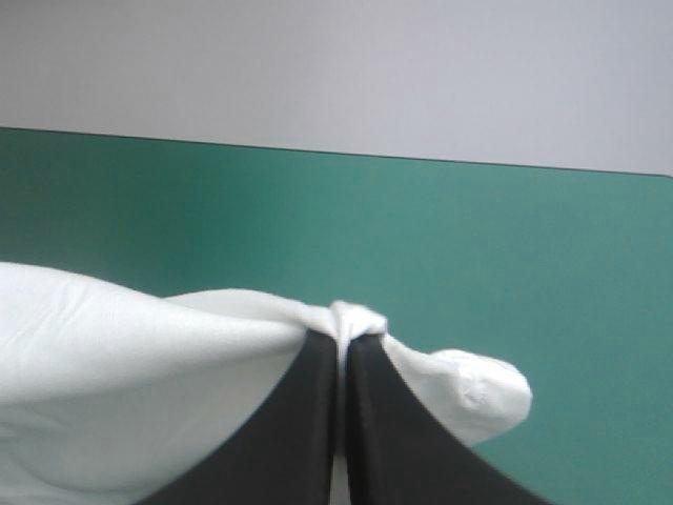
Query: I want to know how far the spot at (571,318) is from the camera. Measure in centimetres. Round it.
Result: 49 cm
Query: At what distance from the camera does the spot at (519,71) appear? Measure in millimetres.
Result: 647 mm
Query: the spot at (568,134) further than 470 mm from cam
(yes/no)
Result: yes
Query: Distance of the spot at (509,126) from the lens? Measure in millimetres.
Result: 605 mm
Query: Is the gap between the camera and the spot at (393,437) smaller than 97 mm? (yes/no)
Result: yes
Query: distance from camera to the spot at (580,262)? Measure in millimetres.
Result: 517 mm
